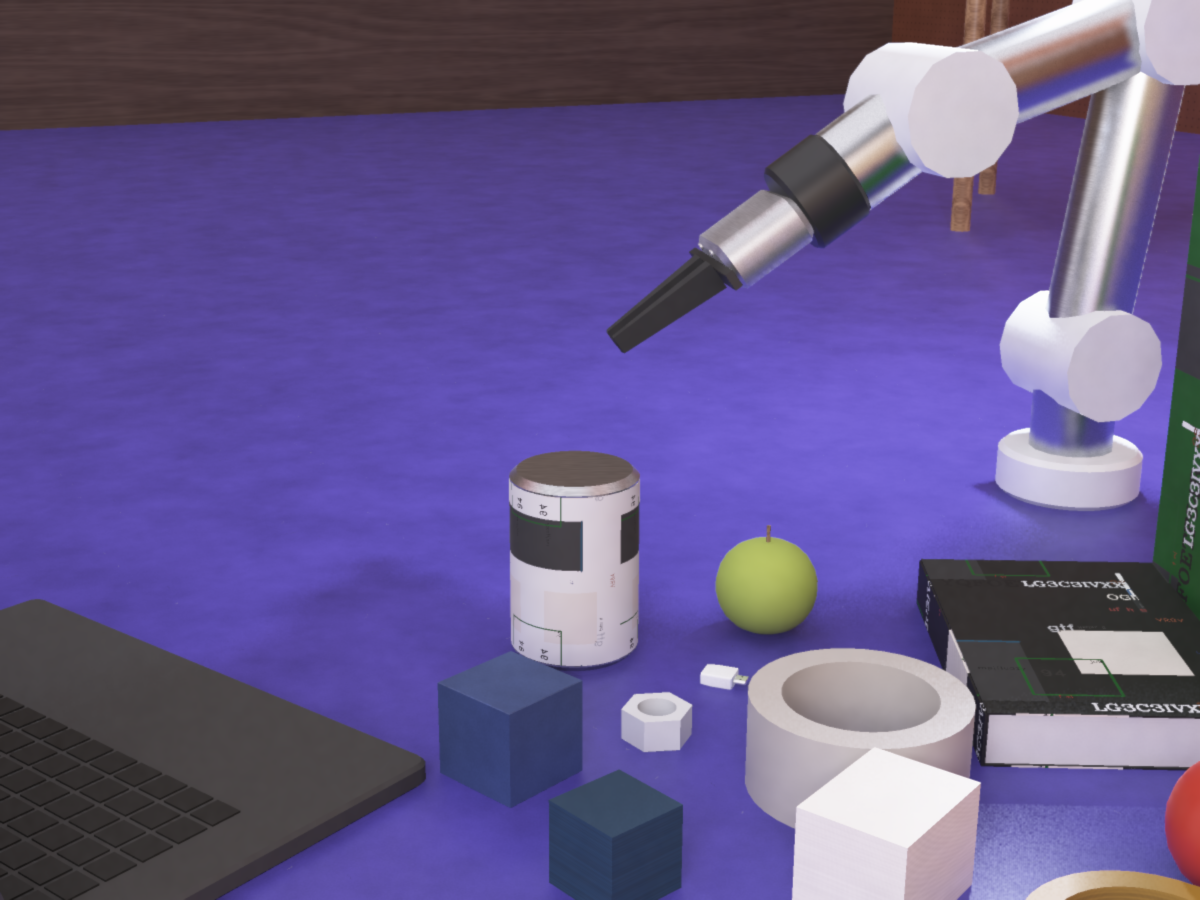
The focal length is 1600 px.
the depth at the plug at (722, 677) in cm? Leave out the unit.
88.4
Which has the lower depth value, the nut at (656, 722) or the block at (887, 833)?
block
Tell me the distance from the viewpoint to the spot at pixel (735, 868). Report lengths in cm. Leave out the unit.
71.4
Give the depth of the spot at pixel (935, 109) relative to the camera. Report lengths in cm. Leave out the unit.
100.3
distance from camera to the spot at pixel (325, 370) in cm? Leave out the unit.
154.2
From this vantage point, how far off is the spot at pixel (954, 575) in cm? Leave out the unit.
96.8
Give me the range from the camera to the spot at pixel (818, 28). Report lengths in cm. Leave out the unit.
432.5
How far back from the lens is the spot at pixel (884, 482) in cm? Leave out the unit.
122.8
